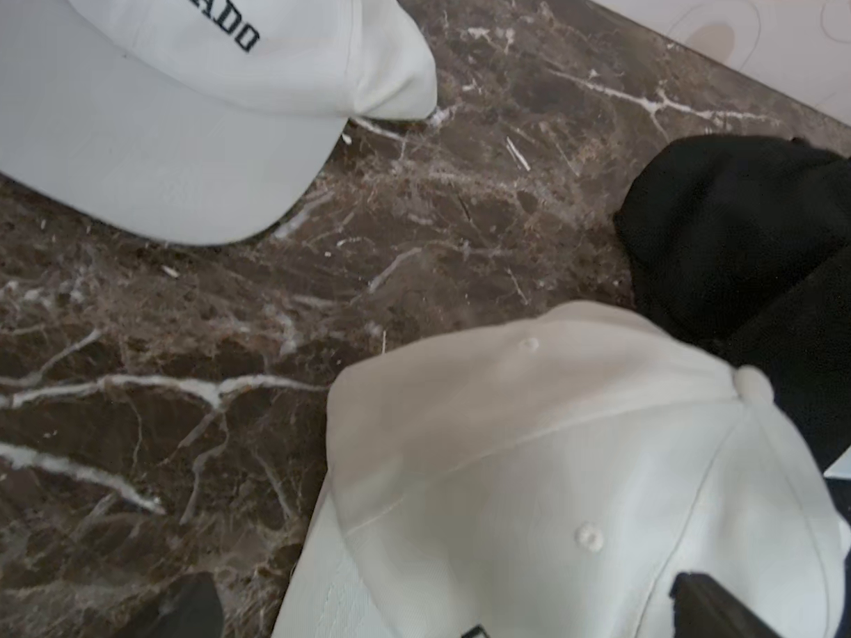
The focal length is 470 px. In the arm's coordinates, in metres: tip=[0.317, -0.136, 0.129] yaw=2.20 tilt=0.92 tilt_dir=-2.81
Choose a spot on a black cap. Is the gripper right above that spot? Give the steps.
Black cap: at (788, 272)
Spot straight below the gripper: (341, 565)
Offset right in the image ≈ 0.212 m
Offset up in the image ≈ 0.131 m
Image right, in the arm's axes = (cos(yaw), sin(yaw)) = (cos(2.20), sin(2.20)) = (-0.589, 0.808)
Image up, in the arm's axes = (-sin(yaw), cos(yaw)) = (-0.808, -0.589)
Move = offset right · image right + offset up · image up = 0.212 · (-0.589, 0.808) + 0.131 · (-0.808, -0.589) = (-0.231, 0.094) m
Target = tip + move = (0.317, -0.136) + (-0.231, 0.094) = (0.086, -0.042) m
Distance to move = √((-0.231)² + 0.094²) = 0.249 m
Lined up (within 0.02 m)? 0.249 ≥ 0.02, so no
